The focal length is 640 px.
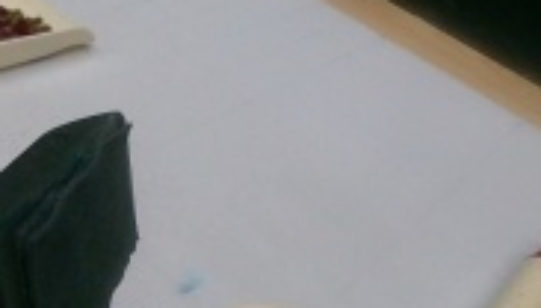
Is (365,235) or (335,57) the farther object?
(335,57)

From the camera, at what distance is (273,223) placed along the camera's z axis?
1.008ft

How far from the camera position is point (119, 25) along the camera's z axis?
1.352 feet

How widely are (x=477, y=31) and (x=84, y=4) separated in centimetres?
171.0

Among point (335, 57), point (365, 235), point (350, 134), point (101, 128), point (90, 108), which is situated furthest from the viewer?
point (335, 57)

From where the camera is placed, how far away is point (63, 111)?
0.338m

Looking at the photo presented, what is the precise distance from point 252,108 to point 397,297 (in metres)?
0.143

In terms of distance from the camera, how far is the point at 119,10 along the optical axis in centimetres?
42.7

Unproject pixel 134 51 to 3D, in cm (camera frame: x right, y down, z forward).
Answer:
(-8.1, -6.2, 39.3)

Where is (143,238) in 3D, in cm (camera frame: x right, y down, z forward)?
(-5.4, 3.6, 28.4)

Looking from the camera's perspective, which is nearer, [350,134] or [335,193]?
[335,193]

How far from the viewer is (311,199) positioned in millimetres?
325

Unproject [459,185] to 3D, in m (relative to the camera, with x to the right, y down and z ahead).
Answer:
(0.108, 0.018, 0.359)

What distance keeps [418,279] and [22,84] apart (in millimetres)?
227

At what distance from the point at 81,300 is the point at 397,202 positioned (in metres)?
0.270

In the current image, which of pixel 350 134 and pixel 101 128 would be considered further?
pixel 350 134

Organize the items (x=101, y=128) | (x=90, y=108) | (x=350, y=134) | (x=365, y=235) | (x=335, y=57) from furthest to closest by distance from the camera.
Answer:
(x=335, y=57)
(x=350, y=134)
(x=90, y=108)
(x=365, y=235)
(x=101, y=128)

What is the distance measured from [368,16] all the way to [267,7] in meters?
0.108

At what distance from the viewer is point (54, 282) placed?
75 millimetres

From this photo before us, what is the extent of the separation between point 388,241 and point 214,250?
0.284 feet

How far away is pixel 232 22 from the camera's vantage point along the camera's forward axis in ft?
1.462

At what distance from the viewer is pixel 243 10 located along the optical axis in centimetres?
46.2

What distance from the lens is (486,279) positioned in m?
0.307
